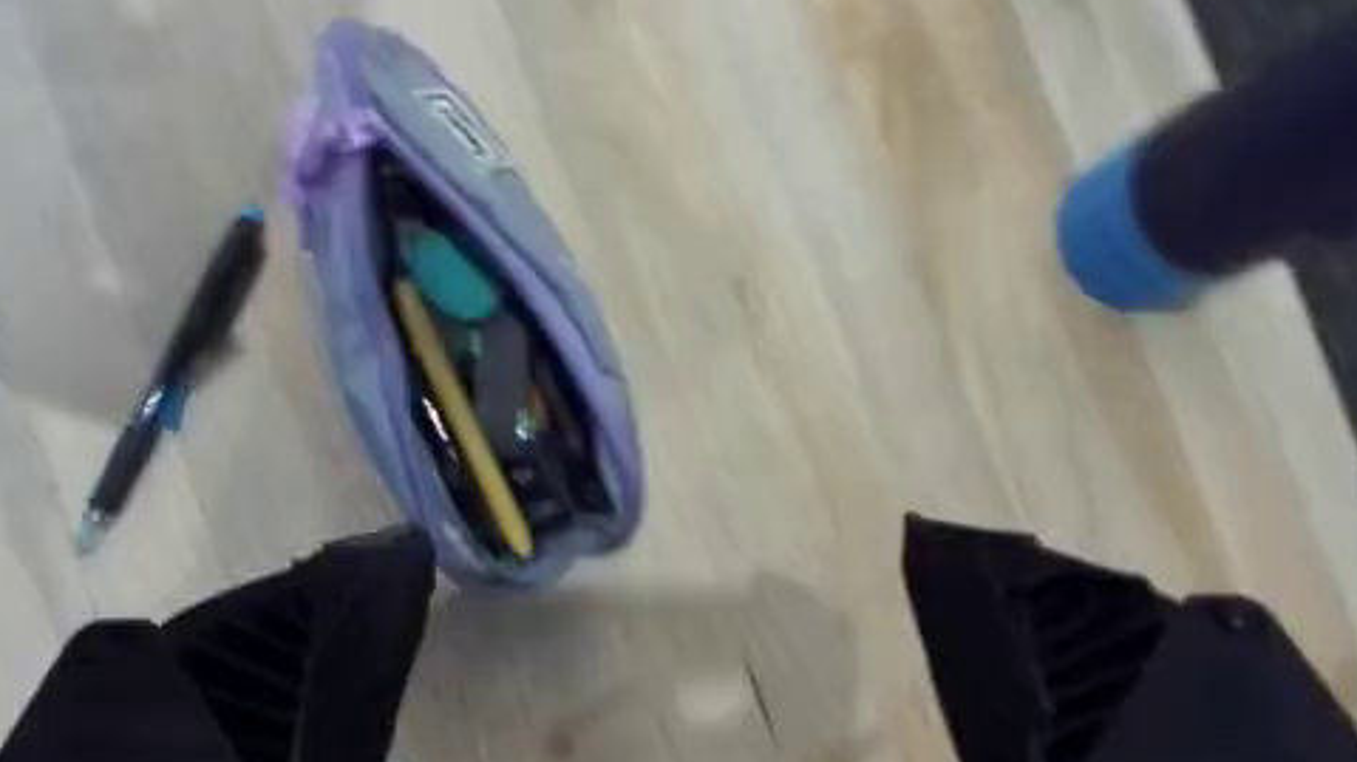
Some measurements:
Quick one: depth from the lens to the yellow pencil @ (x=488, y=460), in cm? 38.7 centimetres
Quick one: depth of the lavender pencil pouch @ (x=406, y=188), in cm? 36.5 centimetres
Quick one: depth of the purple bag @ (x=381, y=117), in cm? 33.9 centimetres
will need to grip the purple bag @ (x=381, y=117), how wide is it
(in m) 0.083 metres
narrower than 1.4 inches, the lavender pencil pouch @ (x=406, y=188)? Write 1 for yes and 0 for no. 0
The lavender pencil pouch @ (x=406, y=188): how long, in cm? 19.8 centimetres
